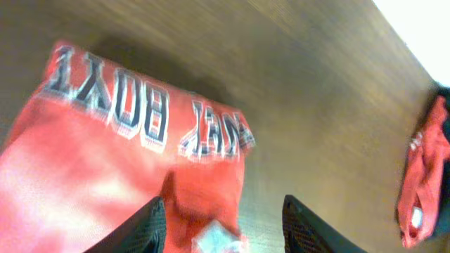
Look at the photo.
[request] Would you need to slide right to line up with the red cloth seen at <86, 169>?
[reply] No.
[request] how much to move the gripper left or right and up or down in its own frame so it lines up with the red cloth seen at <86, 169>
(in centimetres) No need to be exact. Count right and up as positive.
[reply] (-9, -2)
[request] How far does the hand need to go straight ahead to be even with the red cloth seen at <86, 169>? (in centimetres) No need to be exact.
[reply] 5
